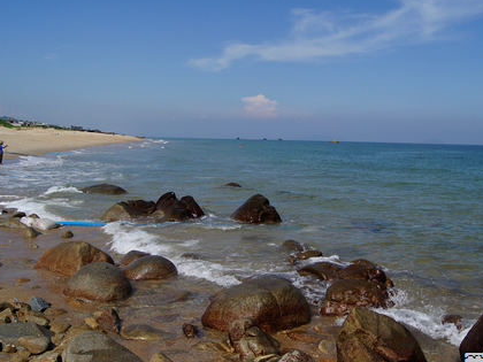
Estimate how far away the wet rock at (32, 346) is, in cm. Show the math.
Edge pixels: (17, 344), (50, 344)
Real size ≈ 30.5 cm
Size in the image = 50 − 17 = 33 px
Focal length ≈ 550 px
Distance from the camera = focal length × real size / size in the image = 550 × 30.5 / 33 = 508.3 cm
